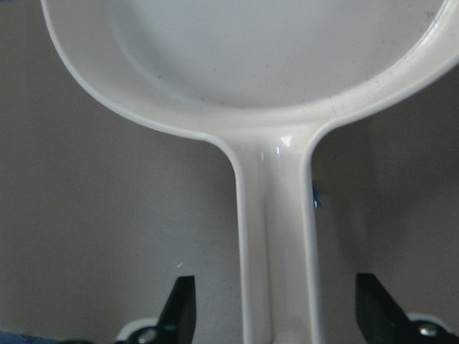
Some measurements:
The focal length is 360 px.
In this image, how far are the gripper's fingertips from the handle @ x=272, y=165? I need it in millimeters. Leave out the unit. 58
